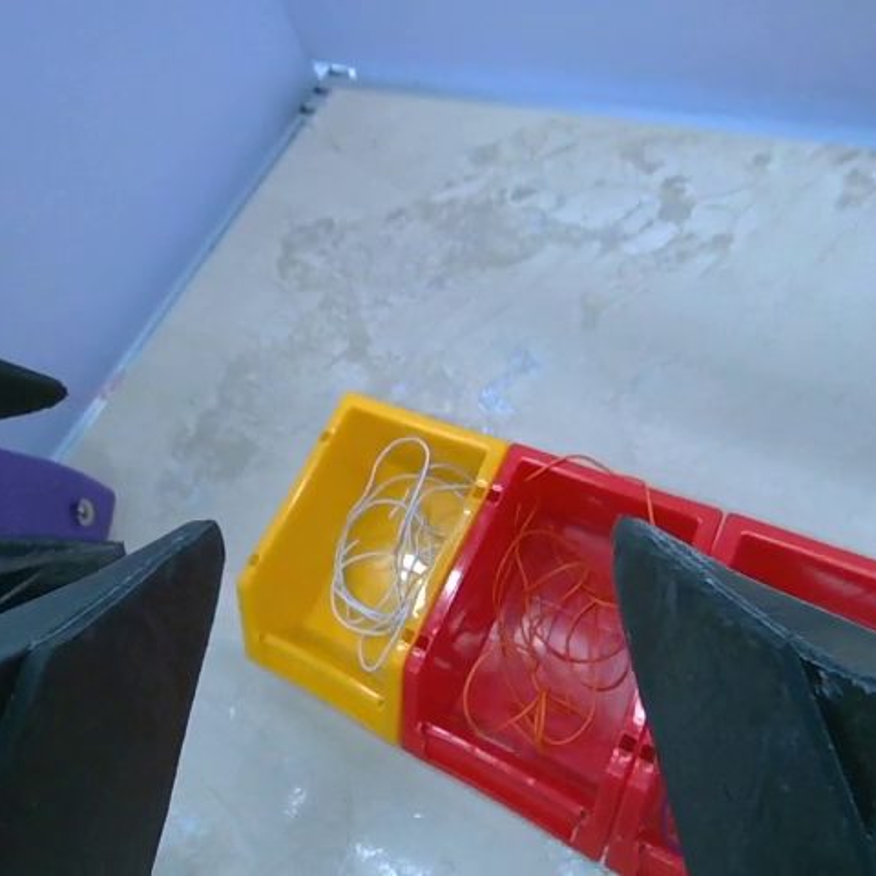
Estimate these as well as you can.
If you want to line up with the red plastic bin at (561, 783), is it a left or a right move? Right.
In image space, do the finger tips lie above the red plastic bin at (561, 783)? Yes.
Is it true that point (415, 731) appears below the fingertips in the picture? Yes.
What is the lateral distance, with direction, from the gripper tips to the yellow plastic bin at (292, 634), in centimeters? 8.2 cm to the left.
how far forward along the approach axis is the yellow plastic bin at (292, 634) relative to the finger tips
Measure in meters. Approximately 0.126 m.
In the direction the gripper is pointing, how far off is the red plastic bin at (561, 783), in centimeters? Approximately 2.3 cm.
